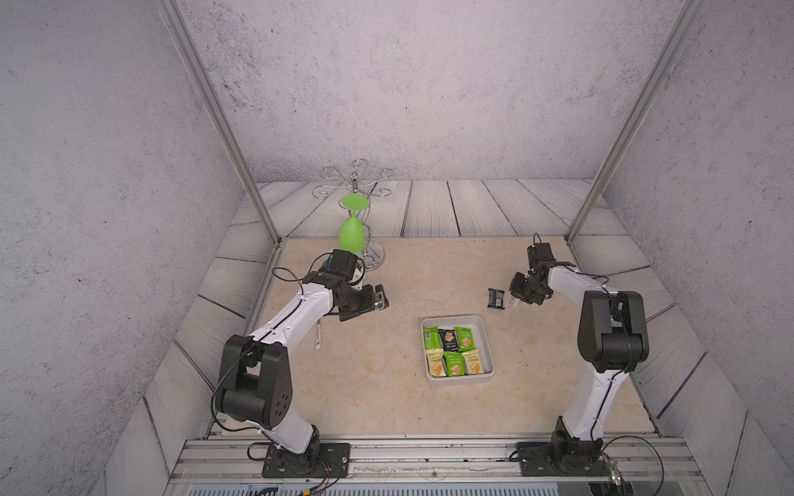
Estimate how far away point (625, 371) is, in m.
0.55
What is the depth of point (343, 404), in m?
0.84
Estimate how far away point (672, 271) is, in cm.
80.3
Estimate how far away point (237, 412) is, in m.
0.46
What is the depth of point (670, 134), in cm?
80.3
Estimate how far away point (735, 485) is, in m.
0.65
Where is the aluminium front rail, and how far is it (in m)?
(371, 460), 0.758 m
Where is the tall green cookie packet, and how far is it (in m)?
(433, 341), 0.920 m
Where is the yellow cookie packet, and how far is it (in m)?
(435, 358), 0.885 m
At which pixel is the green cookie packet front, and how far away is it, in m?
(455, 361), 0.881 m
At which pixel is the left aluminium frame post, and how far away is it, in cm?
(242, 165), 100.2 cm
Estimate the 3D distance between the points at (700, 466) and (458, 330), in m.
0.64
